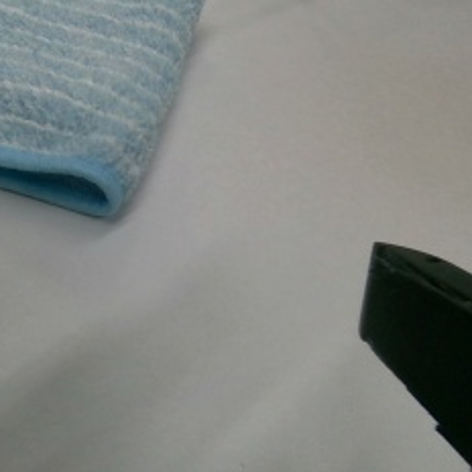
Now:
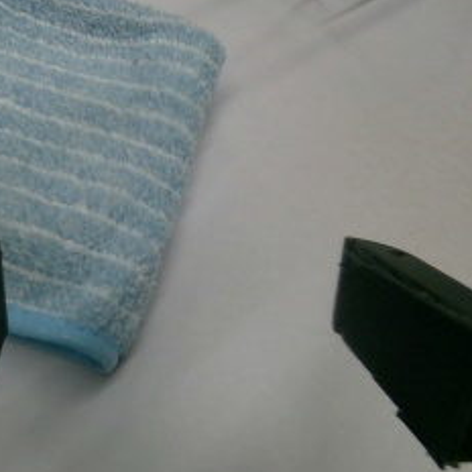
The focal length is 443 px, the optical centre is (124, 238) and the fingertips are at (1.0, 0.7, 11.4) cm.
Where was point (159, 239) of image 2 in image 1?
[156, 113]
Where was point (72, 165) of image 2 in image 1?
[77, 56]
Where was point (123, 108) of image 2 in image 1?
[120, 19]
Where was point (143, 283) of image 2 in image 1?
[142, 143]
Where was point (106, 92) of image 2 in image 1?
[106, 8]
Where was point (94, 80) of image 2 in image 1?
[94, 0]
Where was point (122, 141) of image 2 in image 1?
[121, 43]
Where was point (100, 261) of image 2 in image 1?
[105, 119]
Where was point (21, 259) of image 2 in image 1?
[35, 113]
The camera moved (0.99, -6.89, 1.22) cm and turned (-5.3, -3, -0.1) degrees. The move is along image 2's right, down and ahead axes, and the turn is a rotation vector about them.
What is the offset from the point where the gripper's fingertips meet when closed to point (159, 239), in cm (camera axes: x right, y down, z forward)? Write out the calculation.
Match in image 1: (156, 113)
Lens distortion: small
With the camera's turn undone = (156, 113) rotated by (5.3, 3, 0.1) degrees = (181, 67)
Parallax in y = 67 - 239 = -172 px
Pixels from centre = 67 - 238 = -171 px
Depth = (focal length × move down - pixels from centre × move ahead) / parallax = (443 × (-6.89) - (-171) × 1.22) / (-172) = (-3052.27 - (-208.62)) / (-172) = -2843.65 / (-172) = 16.5 cm
Right of the camera = (x - centre x) × depth / focal length = (159 - 124) × 16.5 / 443 = 1.3 cm
Down from the camera = (y - centre y) × depth / focal length = (239 - 238) × 16.5 / 443 = 0.0 cm
From the fingertips = (right, down, depth) - fingertips = (1.3, 0.0, 16.5) - (1.0, 0.7, 11.4) = (0.3, -0.7, 5.1) cm
Would closing now pinch that exact spot? no
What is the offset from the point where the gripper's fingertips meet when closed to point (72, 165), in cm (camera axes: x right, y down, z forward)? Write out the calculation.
Match in image 1: (77, 56)
Lens distortion: small
With the camera's turn undone = (77, 56) rotated by (5.3, 3, 0.1) degrees = (99, 7)
Parallax in y = 7 - 165 = -158 px
Pixels from centre = 7 - 238 = -231 px
Depth = (focal length × move down - pixels from centre × move ahead) / parallax = (443 × (-6.89) - (-231) × 1.22) / (-158) = (-3052.27 - (-281.82)) / (-158) = -2770.45 / (-158) = 17.5 cm
Right of the camera = (x - centre x) × depth / focal length = (72 - 124) × 17.5 / 443 = -2.1 cm
Down from the camera = (y - centre y) × depth / focal length = (165 - 238) × 17.5 / 443 = -2.9 cm
From the fingertips = (right, down, depth) - fingertips = (-2.1, -2.9, 17.5) - (1.0, 0.7, 11.4) = (-3.1, -3.6, 6.1) cm
Would closing now pinch that exact spot? no
